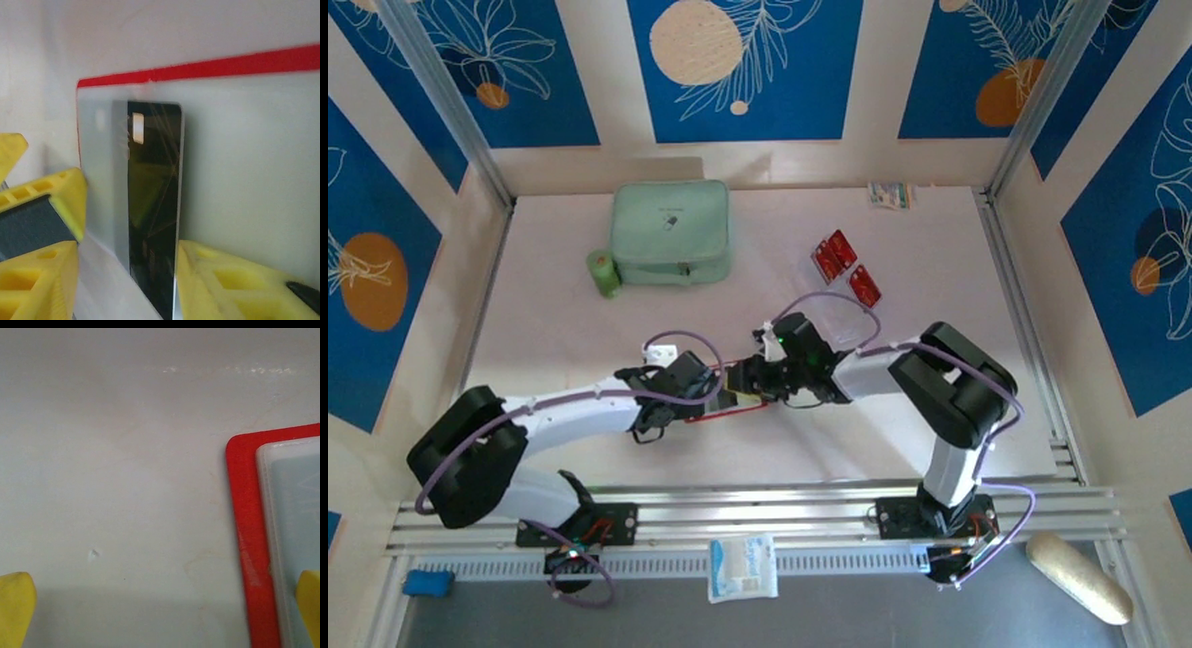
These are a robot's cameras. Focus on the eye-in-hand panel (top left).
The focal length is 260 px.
Determine the left-right offset of the dark credit card seen at (x=154, y=200) from the fingertips. right 0.012 metres
How far is the dark credit card seen at (x=154, y=200) in front of your fingers, counting only the gripper's forward direction? about 0.026 metres
